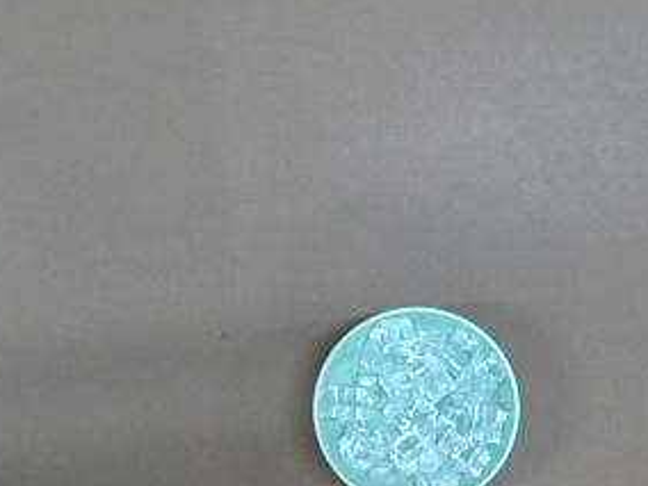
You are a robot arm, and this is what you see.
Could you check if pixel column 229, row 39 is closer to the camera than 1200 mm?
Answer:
yes
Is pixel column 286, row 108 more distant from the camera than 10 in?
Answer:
yes
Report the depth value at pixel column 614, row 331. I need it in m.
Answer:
Looks like 0.603 m.
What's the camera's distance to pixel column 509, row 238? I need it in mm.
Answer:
It's roughly 607 mm from the lens.
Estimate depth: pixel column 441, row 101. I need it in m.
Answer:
The camera is 0.608 m from pixel column 441, row 101.
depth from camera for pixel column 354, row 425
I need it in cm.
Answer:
Depth: 58.1 cm.
